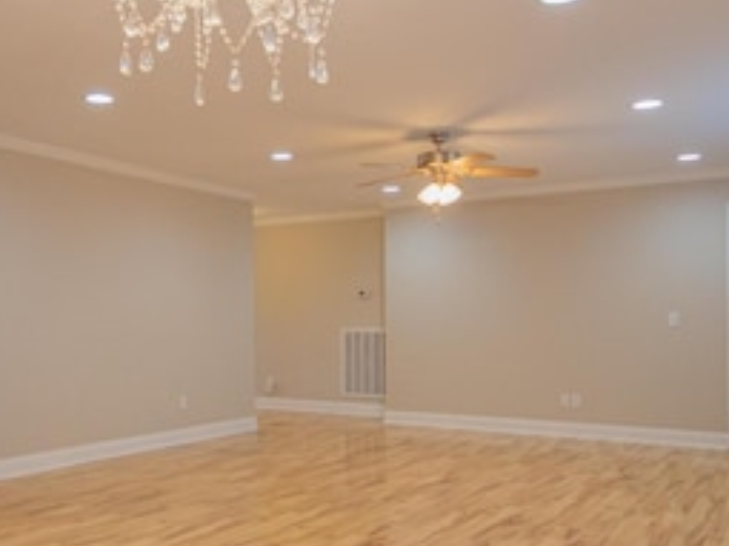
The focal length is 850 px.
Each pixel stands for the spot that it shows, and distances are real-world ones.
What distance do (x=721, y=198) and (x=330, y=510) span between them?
4851 mm

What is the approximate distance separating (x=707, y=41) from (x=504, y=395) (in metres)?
4.95

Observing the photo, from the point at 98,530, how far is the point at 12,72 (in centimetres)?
248

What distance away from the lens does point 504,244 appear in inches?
345

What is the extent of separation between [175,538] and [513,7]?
2.97 m

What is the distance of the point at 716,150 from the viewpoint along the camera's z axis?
281 inches

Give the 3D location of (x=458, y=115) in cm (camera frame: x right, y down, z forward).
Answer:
(55, -99, 561)

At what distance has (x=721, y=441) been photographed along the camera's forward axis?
7.90 meters

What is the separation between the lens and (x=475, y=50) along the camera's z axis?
4285mm

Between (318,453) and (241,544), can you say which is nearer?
(241,544)

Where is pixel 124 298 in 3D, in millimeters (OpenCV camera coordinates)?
(-2025, 217, 6867)

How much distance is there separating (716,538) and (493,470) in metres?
2.03

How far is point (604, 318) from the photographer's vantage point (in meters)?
8.40

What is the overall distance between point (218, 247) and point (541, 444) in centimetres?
345

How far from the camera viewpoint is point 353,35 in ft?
13.1

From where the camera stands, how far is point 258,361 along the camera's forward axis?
33.7 feet

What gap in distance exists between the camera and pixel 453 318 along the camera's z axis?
29.4 feet

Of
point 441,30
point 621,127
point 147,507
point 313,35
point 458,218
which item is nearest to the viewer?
point 313,35

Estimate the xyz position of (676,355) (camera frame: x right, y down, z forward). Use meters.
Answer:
(2.68, 0.76, 8.13)

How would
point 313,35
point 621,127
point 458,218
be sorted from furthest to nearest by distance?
point 458,218, point 621,127, point 313,35

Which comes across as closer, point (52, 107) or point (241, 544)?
point (241, 544)

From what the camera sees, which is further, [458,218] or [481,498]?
[458,218]

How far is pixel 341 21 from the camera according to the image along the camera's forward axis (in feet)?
12.4
